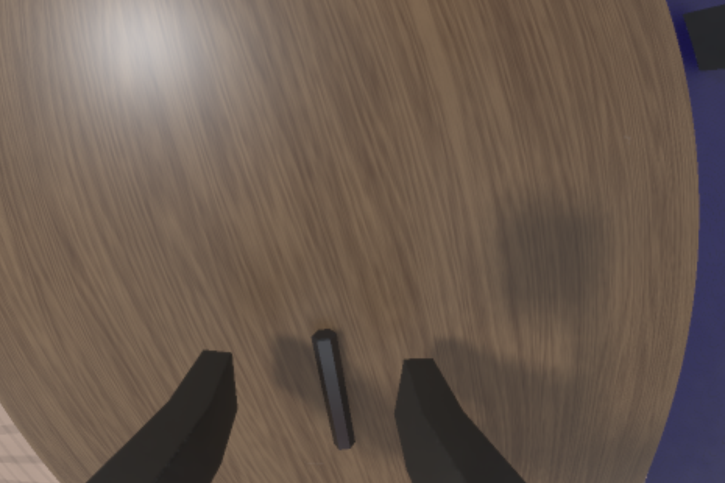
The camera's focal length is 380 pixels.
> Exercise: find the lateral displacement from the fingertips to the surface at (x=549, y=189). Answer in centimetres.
9 cm right
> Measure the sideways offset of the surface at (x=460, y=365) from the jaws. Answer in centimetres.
6 cm right
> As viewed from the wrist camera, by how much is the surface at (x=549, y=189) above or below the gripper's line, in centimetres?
6 cm up
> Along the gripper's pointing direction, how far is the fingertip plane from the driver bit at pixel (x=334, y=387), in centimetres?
2 cm
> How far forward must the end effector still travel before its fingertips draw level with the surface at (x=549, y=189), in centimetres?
3 cm
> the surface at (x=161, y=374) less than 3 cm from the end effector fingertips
nope
